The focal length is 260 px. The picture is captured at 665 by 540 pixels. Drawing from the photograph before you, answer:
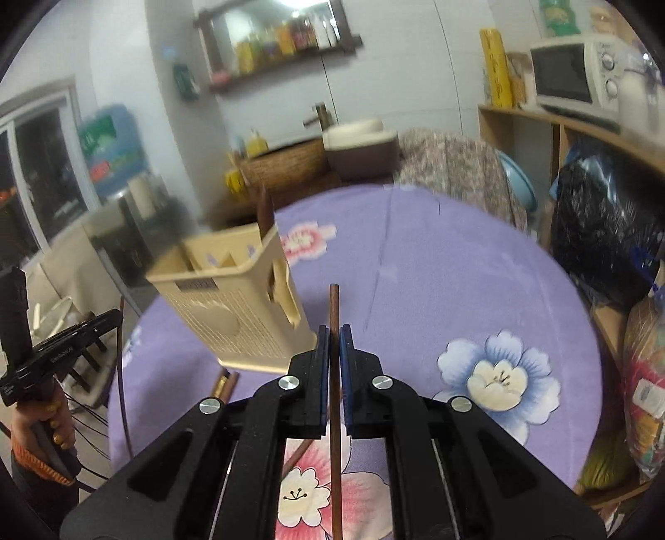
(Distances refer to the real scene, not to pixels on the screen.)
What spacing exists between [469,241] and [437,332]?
0.634 feet

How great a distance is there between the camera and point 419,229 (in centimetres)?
44.1

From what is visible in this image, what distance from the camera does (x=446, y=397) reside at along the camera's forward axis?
0.669 feet

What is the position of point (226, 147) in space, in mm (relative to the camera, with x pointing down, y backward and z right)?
(-634, -1151, -562)

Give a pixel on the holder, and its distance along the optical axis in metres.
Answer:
(236, 304), 0.204 metres

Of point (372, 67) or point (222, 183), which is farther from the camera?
point (222, 183)

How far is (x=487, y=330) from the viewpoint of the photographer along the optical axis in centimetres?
24.6

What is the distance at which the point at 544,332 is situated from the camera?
213 mm

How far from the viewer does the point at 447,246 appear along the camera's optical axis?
15.08 inches

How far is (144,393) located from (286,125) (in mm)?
1214

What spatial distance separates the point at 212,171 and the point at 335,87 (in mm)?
697

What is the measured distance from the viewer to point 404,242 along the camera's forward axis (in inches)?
16.60

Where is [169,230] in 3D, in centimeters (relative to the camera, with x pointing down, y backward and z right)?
(-16.1, -92.1, -69.9)

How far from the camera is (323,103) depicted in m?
1.016

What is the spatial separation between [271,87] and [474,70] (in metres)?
0.978

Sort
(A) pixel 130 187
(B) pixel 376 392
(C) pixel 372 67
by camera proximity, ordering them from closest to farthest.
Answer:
(B) pixel 376 392 < (A) pixel 130 187 < (C) pixel 372 67

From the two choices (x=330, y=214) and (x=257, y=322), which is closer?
(x=257, y=322)

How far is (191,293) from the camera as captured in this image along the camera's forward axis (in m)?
0.207
